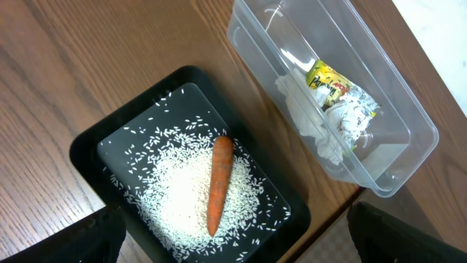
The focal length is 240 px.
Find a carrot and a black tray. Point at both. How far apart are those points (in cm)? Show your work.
Carrot: at (217, 182), depth ≈ 30.9 cm
Black tray: at (87, 150), depth ≈ 29.0 cm
Gap in the image plane ≈ 16.5 cm
Depth gap = 30.9 - 29.0 = 1.9 cm
Total distance = √(gap in the image plane² + depth gap²) = √(16.5² + 1.9²) = 16.6 cm
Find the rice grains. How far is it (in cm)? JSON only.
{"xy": [175, 197], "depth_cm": 31.4}
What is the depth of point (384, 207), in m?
0.396
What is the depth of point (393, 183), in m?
0.296
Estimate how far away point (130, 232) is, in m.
0.288
